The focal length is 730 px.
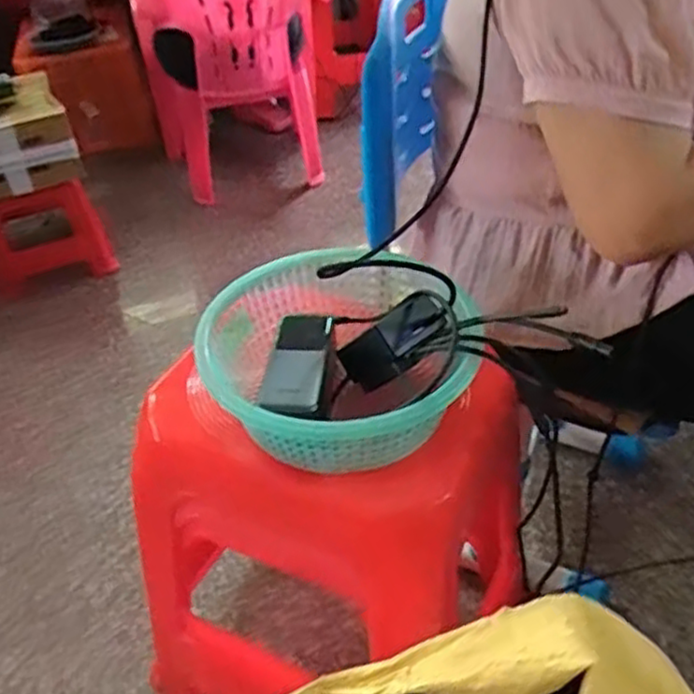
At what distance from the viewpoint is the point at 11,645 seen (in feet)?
3.56

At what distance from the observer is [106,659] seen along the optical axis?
3.471 ft

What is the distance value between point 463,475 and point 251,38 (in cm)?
141.8

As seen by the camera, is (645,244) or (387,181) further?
(387,181)

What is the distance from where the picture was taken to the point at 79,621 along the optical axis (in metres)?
1.11

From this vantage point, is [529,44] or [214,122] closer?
[529,44]

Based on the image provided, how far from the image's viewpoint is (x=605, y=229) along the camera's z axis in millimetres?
647

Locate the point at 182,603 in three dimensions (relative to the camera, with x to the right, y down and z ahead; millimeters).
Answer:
(-186, 290, 831)

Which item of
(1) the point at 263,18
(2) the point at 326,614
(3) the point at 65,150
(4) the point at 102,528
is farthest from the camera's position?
(1) the point at 263,18

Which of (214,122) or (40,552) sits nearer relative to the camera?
(40,552)

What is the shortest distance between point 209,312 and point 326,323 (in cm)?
12.0

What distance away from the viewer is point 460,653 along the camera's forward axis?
484mm

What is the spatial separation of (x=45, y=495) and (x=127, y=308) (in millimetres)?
525

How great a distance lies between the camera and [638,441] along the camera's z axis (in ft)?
4.24

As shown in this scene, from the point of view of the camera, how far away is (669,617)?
3.526ft

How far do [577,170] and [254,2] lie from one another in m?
1.29

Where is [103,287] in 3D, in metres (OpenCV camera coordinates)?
(-0.581, -0.142, 1.716)

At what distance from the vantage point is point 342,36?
8.067ft

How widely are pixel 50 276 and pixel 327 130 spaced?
39.17 inches

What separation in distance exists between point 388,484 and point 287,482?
9.1 centimetres

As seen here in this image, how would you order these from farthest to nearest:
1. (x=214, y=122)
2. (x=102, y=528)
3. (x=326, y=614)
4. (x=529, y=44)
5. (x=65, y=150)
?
(x=214, y=122) → (x=65, y=150) → (x=102, y=528) → (x=326, y=614) → (x=529, y=44)

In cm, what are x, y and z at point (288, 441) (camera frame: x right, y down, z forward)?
(-4.6, 7.5, 57.7)

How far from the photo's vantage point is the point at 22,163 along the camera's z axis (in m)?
1.51
